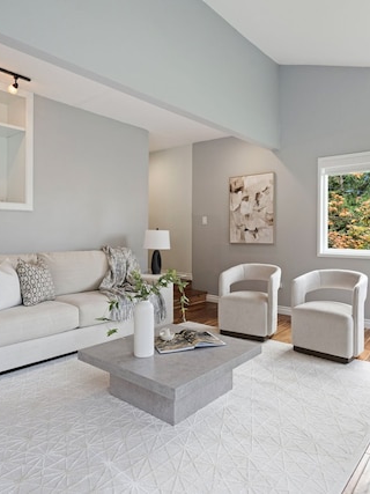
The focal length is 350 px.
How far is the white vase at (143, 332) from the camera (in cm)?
217.4
